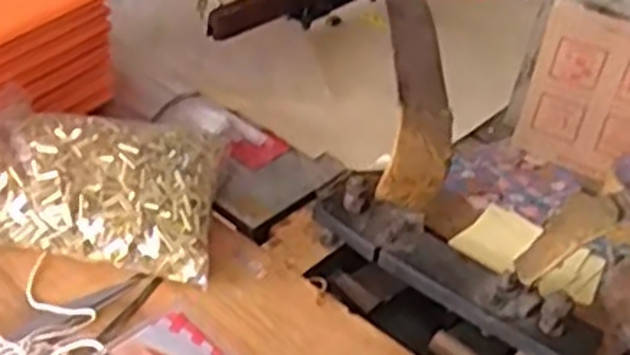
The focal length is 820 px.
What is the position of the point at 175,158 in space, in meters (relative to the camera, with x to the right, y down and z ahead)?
(-0.121, -0.017, 0.694)

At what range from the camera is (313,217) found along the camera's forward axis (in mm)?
747

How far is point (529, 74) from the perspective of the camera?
82.7 cm

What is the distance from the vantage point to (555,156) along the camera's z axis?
2.788 feet

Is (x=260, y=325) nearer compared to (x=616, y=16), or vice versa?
(x=260, y=325)

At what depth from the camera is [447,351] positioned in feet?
2.208

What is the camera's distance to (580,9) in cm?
77.0

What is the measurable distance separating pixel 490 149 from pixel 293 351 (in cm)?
35.4

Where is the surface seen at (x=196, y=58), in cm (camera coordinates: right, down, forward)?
(-13.0, -13.0, 87.5)

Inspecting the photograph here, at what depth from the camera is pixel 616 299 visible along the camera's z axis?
712 mm

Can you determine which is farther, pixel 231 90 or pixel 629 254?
pixel 231 90

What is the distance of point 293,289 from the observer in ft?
2.236

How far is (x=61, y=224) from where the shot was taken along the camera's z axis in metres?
0.642

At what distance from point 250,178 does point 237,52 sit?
169mm

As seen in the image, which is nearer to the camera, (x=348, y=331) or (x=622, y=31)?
(x=348, y=331)

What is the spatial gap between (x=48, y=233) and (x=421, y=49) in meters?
0.371

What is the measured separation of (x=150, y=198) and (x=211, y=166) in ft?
0.257

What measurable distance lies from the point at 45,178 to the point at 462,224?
37.6 centimetres

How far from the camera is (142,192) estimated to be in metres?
0.656

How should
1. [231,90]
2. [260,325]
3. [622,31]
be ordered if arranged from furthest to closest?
[231,90] → [622,31] → [260,325]

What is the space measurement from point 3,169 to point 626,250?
55.3 cm

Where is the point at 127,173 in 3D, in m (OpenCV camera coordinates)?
(-0.156, -0.003, 0.662)

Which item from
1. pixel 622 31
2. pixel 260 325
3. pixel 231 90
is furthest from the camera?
pixel 231 90
